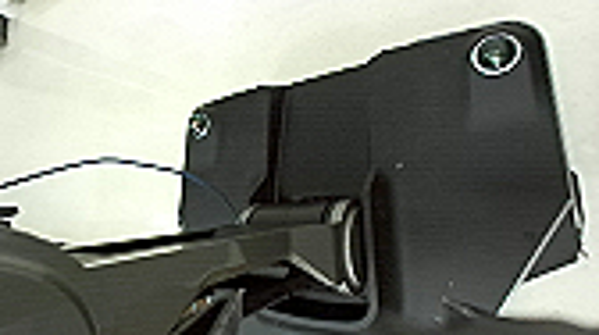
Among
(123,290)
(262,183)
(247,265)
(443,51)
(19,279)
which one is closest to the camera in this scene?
(19,279)

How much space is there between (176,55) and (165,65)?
63mm

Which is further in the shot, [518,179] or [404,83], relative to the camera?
[404,83]

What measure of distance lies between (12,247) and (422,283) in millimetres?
399

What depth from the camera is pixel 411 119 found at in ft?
1.480

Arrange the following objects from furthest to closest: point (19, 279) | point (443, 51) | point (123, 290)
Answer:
point (443, 51) > point (123, 290) > point (19, 279)

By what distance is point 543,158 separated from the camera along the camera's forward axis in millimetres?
375

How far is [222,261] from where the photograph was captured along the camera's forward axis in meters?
0.247

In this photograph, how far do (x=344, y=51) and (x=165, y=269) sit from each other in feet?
2.495

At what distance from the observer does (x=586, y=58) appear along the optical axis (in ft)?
1.901

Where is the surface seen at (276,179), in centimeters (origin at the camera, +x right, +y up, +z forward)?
(-4.1, -2.3, 59.0)

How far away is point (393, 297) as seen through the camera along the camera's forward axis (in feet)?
1.351

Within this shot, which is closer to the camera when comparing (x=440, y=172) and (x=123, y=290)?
(x=123, y=290)

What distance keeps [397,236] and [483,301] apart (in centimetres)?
11.8

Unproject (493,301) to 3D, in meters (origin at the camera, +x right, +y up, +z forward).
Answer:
(0.225, -0.155, 0.369)

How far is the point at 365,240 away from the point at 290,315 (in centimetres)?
16.3

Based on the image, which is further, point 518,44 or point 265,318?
point 265,318

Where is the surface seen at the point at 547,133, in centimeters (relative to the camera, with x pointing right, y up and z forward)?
(29.3, 4.0, 37.7)

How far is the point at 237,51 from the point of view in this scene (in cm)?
101.8

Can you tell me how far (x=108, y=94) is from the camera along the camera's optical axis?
1318mm

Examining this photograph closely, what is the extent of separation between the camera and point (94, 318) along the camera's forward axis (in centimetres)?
16.6

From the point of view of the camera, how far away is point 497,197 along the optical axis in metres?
0.390

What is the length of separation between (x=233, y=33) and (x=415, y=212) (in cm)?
86.2
